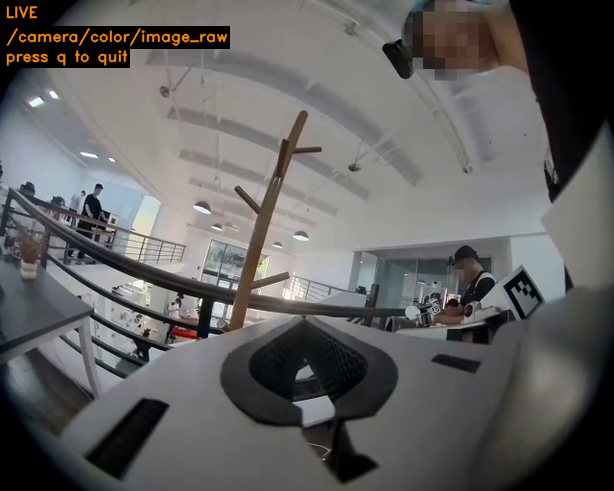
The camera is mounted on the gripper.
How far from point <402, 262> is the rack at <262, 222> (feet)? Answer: 18.0 feet
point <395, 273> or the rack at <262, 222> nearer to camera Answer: The rack at <262, 222>
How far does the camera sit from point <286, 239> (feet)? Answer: 22.2 feet
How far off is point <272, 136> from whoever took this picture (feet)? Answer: 8.8 feet
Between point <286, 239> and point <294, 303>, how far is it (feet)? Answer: 19.9 feet
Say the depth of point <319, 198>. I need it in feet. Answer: 14.5 feet
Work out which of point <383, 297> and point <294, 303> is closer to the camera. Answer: Point <294, 303>
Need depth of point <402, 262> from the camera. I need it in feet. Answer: 14.8 feet
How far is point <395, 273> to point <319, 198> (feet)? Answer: 12.2 feet
